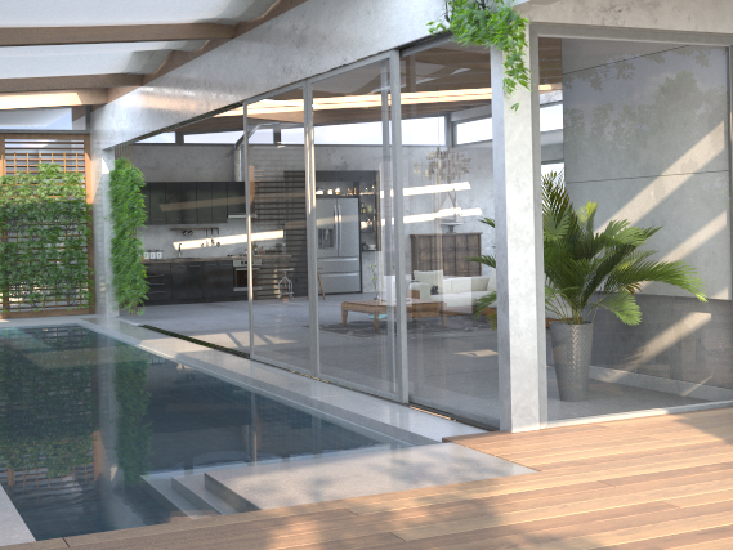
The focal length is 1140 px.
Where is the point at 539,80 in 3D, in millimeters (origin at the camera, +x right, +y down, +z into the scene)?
(1133, -1277, 7440)

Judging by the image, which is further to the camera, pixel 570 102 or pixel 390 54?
pixel 390 54

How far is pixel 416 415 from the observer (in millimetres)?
8313

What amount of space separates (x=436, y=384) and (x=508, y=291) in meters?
1.42

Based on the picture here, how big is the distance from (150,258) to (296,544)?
56.2 ft

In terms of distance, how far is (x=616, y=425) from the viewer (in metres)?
7.50

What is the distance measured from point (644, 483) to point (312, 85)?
5.55 m

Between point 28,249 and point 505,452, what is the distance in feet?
45.9

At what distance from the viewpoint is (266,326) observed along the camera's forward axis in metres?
11.7

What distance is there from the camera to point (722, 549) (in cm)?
467

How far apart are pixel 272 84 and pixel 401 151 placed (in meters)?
2.85

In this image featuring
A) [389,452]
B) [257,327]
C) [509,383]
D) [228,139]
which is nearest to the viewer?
[389,452]

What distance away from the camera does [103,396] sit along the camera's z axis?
401 inches

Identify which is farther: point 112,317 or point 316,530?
point 112,317

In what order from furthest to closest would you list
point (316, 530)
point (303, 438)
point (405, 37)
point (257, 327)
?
point (257, 327) → point (405, 37) → point (303, 438) → point (316, 530)

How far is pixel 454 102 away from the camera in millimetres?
8056

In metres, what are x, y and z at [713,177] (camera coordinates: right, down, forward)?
(2.46, -0.70, 8.06)

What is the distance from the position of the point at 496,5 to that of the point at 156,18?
16.1ft

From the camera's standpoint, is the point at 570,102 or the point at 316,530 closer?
the point at 316,530

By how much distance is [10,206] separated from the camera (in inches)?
740

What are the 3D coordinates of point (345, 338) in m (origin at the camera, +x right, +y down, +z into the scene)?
(-0.18, 0.54, 9.80)

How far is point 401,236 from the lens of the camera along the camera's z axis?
8772 mm

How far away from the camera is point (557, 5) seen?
24.3 feet
